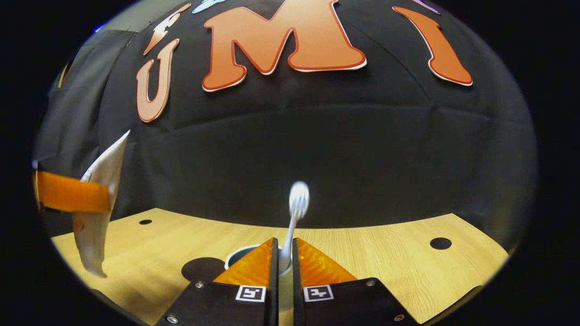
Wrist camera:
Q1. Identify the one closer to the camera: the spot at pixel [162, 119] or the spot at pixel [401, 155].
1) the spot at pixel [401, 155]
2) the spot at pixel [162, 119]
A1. 1

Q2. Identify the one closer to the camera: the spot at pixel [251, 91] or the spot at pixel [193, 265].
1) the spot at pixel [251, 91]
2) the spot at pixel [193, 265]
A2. 2

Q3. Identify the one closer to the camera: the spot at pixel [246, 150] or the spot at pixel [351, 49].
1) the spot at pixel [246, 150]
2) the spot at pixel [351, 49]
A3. 2

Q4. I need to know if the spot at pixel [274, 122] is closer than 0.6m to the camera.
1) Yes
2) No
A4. 1

